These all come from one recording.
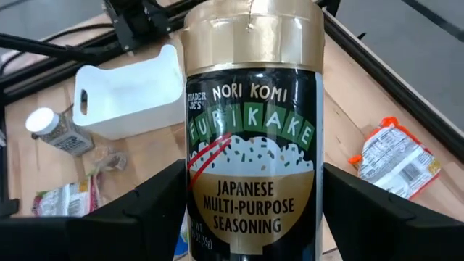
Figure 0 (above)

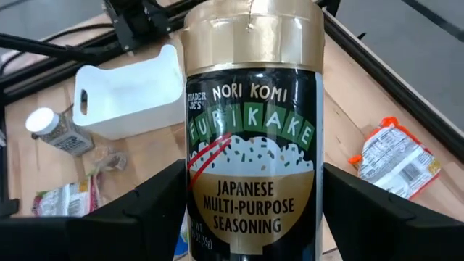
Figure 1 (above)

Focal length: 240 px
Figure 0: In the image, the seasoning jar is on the left.
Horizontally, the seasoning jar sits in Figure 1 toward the left.
